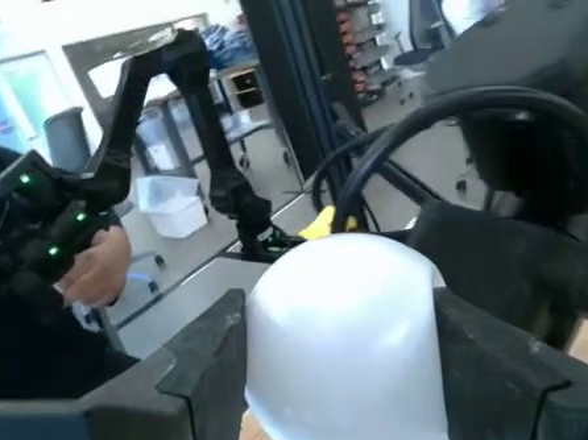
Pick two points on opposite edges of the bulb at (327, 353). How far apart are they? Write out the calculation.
Real size ≈ 4.1 cm
Opposite edges: (248, 353), (438, 353)
Apparent size = 438 - 248 = 190 px
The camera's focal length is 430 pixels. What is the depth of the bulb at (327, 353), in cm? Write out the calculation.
Depth = focal length * real size / apparent size = 430 * 4.1 / 190 = 9.3 cm
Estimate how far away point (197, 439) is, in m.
0.065
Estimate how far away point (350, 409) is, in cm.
8.7
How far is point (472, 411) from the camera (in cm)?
7.9
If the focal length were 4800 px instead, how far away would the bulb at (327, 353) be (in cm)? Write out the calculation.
Depth = focal length * real size / apparent size = 4800 * 4.1 / 190 = 103.6 cm
